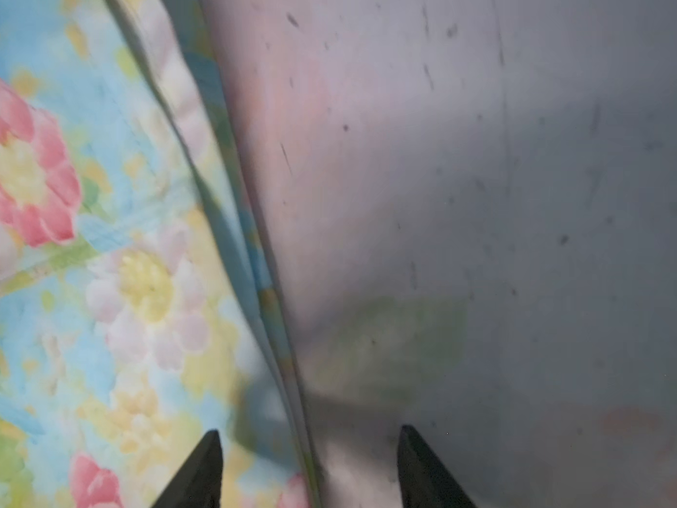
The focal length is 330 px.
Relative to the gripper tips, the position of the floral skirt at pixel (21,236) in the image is higher.
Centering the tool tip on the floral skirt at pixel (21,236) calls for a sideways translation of 100 millimetres left.
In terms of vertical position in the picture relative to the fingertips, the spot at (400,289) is further up.
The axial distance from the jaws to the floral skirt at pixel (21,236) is 48 millimetres.
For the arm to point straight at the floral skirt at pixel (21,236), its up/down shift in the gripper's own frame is 41 millimetres up.
